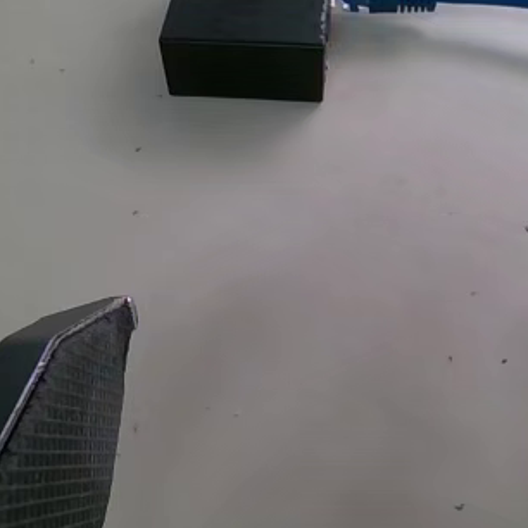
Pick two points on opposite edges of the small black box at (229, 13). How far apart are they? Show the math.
Actual size ≈ 4.4 cm
Edges: (169, 11), (329, 17)
Size in pixels = √((329 − 169)² + (17 − 11)²) = 160 px
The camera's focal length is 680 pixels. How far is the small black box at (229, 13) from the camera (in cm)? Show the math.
Depth = focal length × actual size ÷ size in pixels = 680 × 4.4 ÷ 160 = 18.7 cm
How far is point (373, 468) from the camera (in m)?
0.127
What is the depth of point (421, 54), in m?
0.200
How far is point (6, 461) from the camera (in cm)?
6.2
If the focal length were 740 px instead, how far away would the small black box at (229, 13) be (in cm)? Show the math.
Depth = focal length × actual size ÷ size in pixels = 740 × 4.4 ÷ 160 = 20.4 cm
